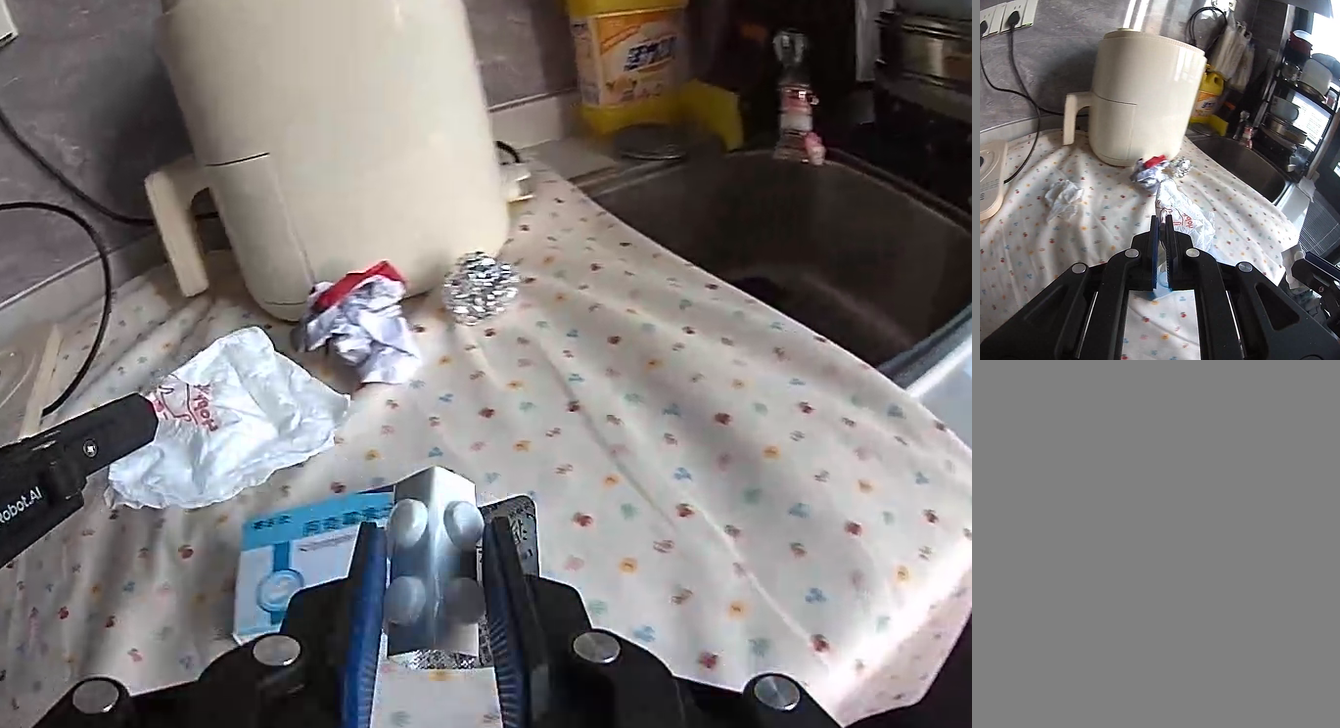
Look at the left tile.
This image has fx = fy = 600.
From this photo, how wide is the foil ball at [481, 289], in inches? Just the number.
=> 1.7
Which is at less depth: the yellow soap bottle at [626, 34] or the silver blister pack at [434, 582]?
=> silver blister pack
